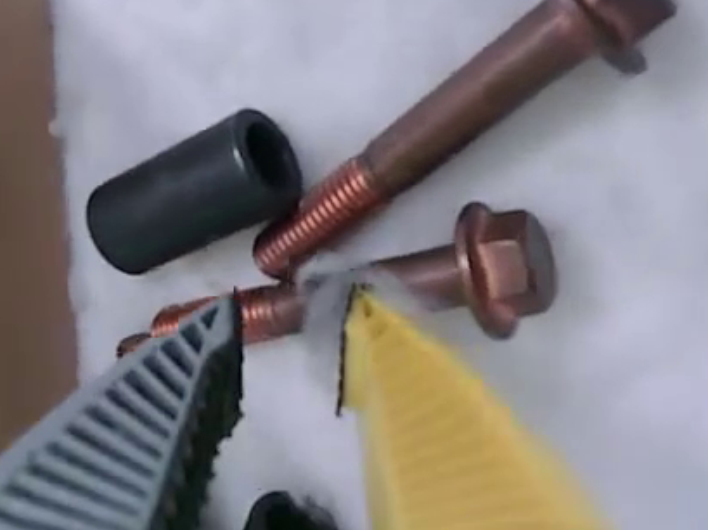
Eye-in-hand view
(1) Before I do anything, I need to know how wide the loose black sleeve is. Report lengths in mm.
Solution: 18
(2) How long is the loose black sleeve from one end to the other? Report lengths in mm.
Solution: 41
(3) Find the real distance, not the image one, between the short copper bolt at pixel column 483, row 269 and the longer bolt at pixel column 483, row 94. Report lengths in mm.
Solution: 26
